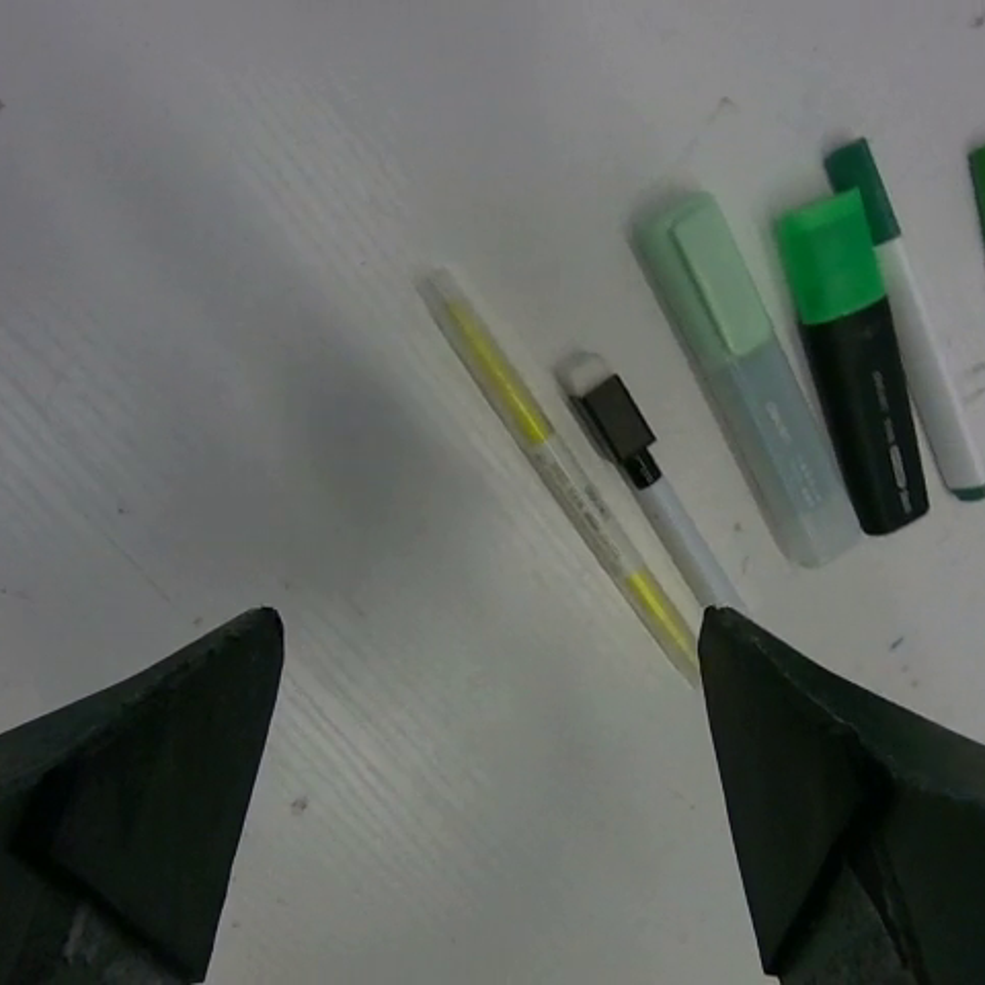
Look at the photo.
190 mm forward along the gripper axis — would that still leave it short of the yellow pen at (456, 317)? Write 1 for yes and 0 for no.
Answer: 0
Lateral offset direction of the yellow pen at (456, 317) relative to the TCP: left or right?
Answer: Looks like left.
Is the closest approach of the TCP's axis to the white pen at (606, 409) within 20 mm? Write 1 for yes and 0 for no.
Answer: 0
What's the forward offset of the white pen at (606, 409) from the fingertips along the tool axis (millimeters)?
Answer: The white pen at (606, 409): 85 mm.
